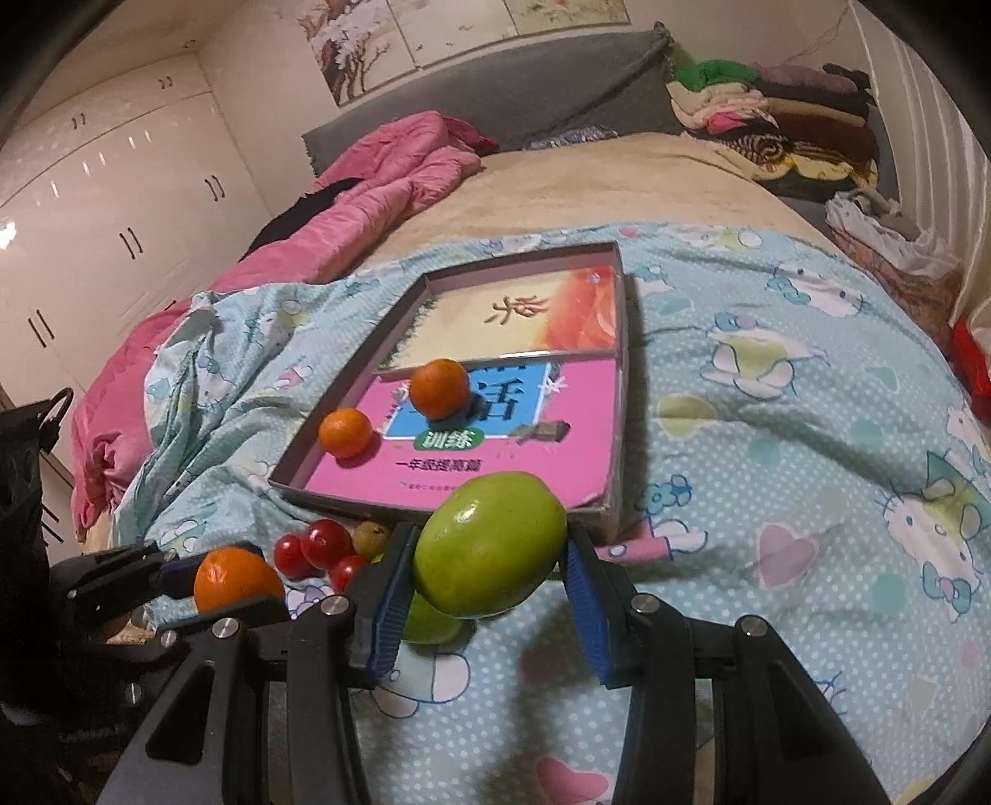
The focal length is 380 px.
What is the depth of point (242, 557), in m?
0.12
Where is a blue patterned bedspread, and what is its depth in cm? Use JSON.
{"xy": [810, 462], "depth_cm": 15.6}
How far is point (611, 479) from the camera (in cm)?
15.1
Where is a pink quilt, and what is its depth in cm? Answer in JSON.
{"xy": [418, 158], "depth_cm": 122.2}
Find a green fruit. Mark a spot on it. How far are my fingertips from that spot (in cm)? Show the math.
Where the fingertips would meet: pixel (494, 538), depth ≈ 12.9 cm
Green fruit: pixel (493, 540), depth ≈ 9.8 cm
Forward = object depth - fingertip depth = 9.8 - 12.9 = -3.1 cm
Right of the fingertips ≈ -0.1 cm
Down from the fingertips ≈ -0.8 cm
Straight-line distance = √(forward² + right² + down²) = √((-3.1)² + (-0.1)² + (-0.8)²) = 3.2 cm
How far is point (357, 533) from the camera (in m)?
0.20
